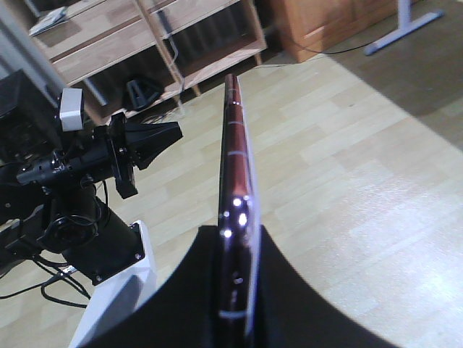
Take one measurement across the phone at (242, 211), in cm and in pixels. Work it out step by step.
Real size ~ 1.1 cm
Edge pixels: (219, 210), (259, 213)
Apparent size = sqrt((259 - 219)**2 + (213 - 210)**2) = 40 px
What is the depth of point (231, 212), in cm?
9.5
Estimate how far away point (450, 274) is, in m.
1.11
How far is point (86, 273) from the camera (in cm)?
51.6
